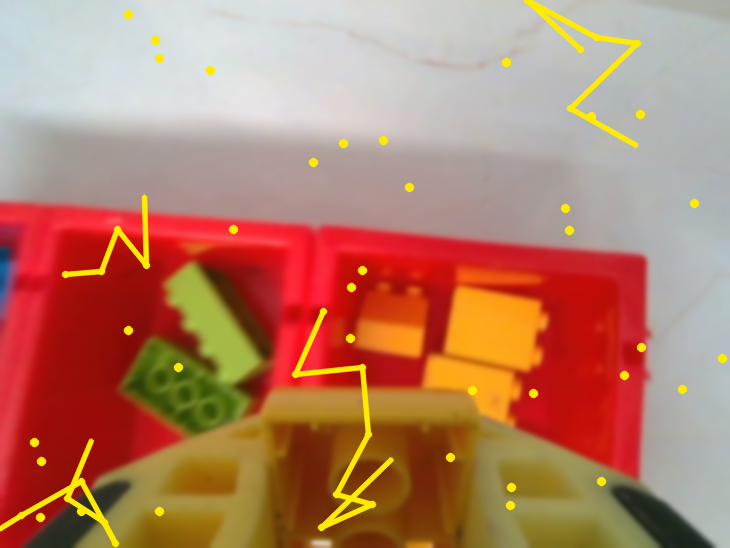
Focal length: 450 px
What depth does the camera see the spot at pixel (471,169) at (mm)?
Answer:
The range from the camera to the spot at pixel (471,169) is 251 millimetres.
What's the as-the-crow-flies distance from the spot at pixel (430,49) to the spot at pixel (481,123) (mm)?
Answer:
Measured in 3D, the distance from the spot at pixel (430,49) to the spot at pixel (481,123) is 56 millimetres.
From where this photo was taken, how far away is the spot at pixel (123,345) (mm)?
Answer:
Along the camera's viewing axis, the spot at pixel (123,345) is 236 millimetres out.
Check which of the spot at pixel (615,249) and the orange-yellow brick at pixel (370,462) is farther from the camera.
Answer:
Between the spot at pixel (615,249) and the orange-yellow brick at pixel (370,462), the greater distance from the camera belongs to the spot at pixel (615,249).
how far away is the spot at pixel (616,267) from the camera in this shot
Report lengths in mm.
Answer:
The depth of the spot at pixel (616,267) is 157 millimetres.
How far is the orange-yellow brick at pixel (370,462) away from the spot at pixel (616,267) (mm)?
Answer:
In the real scene, the orange-yellow brick at pixel (370,462) and the spot at pixel (616,267) are separated by 128 millimetres, point to point.
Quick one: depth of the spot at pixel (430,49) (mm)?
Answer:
The depth at the spot at pixel (430,49) is 265 millimetres.
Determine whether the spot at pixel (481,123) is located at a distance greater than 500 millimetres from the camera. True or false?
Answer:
False.
